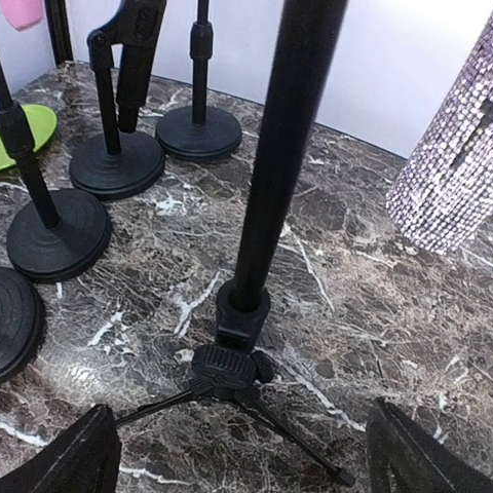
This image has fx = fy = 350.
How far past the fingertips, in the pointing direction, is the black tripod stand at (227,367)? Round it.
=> About 2 centimeters.
